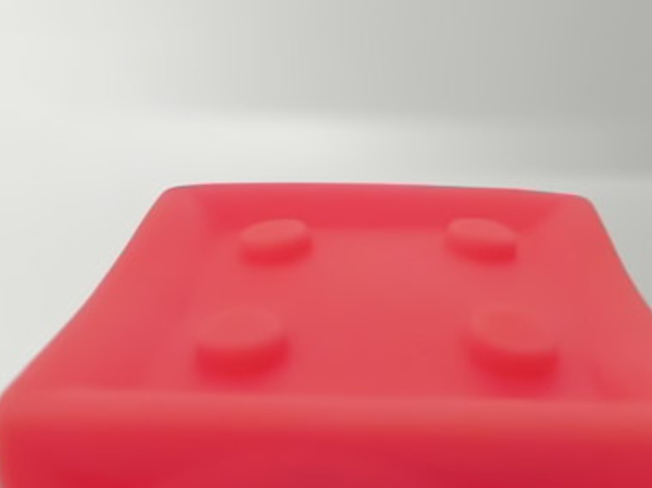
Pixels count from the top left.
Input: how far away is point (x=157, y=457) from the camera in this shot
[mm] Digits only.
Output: 69
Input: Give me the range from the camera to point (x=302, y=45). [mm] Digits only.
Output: 247
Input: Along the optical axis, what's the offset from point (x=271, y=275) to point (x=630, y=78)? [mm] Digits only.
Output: 158
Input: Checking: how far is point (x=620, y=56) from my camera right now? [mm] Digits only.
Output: 242
